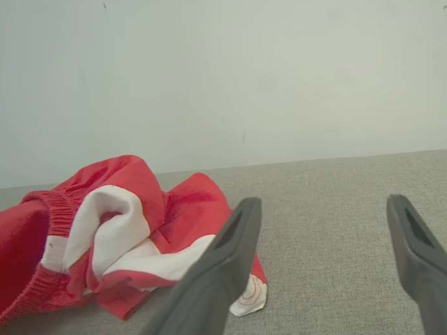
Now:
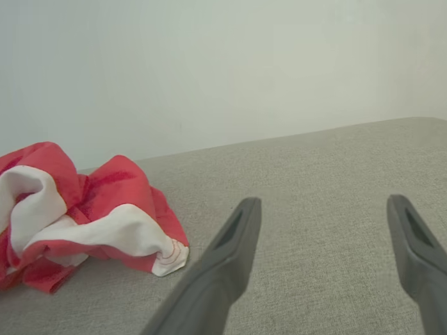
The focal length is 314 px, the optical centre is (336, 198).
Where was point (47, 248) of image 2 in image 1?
[129, 279]
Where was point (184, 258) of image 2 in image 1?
[264, 299]
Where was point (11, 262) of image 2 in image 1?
[89, 284]
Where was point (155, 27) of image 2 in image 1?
[235, 40]
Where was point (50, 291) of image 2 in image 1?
[124, 317]
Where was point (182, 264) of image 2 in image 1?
[261, 306]
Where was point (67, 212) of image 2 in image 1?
[149, 236]
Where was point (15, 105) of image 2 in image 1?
[97, 106]
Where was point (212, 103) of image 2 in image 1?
[281, 117]
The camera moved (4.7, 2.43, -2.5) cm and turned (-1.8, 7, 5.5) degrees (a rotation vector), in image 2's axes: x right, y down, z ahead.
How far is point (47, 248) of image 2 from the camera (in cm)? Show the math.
Same point in image 1: (129, 279)
Lens distortion: too large to triangulate
Depth ≈ 21.0 cm
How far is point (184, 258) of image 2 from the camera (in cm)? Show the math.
Same point in image 1: (264, 299)
Lens distortion: small
Without the rotation = (264, 299) rotated by (1.8, -7, -5.5) degrees = (233, 300)
Disparity in x = 233 - 184 = 49 px
Pixels from centre = 233 - 336 = -103 px
Depth = (focal length · move right - pixels from centre · move ahead) / disparity = (314 · 4.7 - (-103) · (-2.5)) / 49 = (1475.8 - 257.5) / 49 = 1218.3 / 49 = 24.9 cm
